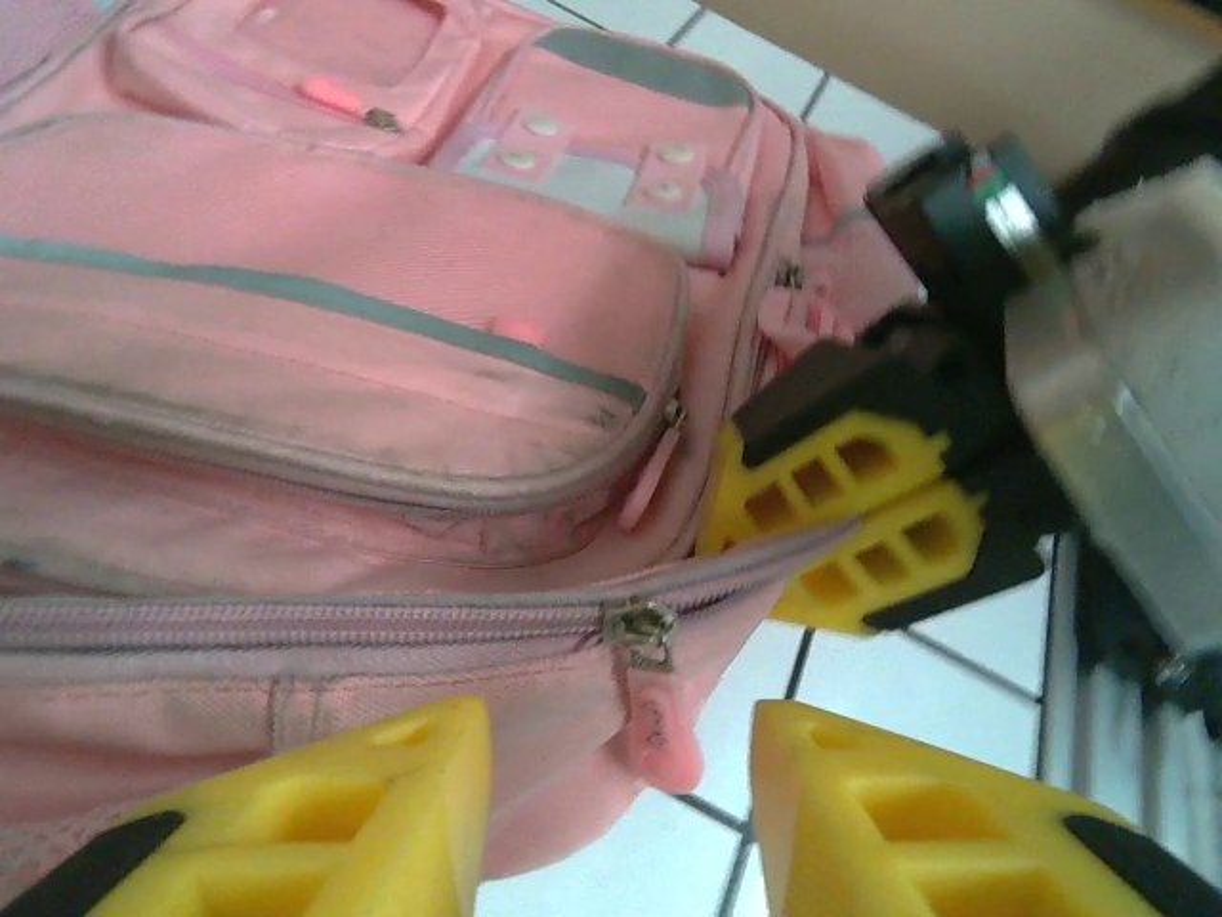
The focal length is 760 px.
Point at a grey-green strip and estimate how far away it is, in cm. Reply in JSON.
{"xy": [308, 291], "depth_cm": 19.5}
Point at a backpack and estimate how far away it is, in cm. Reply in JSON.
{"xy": [308, 396], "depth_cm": 17.0}
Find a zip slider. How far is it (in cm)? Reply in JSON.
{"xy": [663, 749], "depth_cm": 14.0}
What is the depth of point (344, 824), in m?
0.073
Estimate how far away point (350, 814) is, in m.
0.073
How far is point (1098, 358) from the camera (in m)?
0.083
